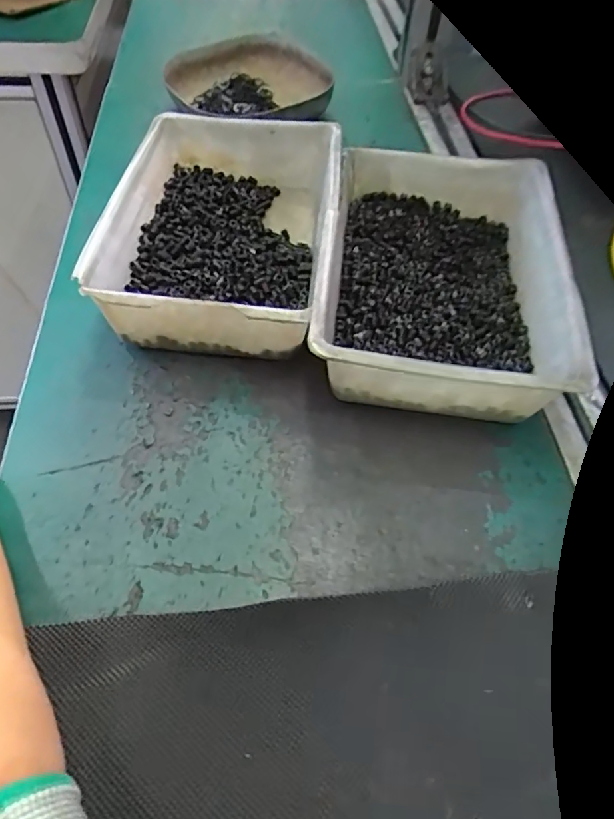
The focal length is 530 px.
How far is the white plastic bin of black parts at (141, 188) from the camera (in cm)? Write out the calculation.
Endpoints: (82, 248), (331, 248)
Physical size ~ 16.4 cm
Size in pixels = 331 - 82 = 249 px
Depth = focal length * physical size / size in pixels = 530 * 16.4 / 249 = 34.9 cm
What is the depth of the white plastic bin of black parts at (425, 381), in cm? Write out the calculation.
Endpoints: (308, 328), (589, 330)
Physical size ~ 17.1 cm
Size in pixels = sqrt((589 - 308)**2 + (330 - 328)**2) = 281 px
Depth = focal length * physical size / size in pixels = 530 * 17.1 / 281 = 32.3 cm
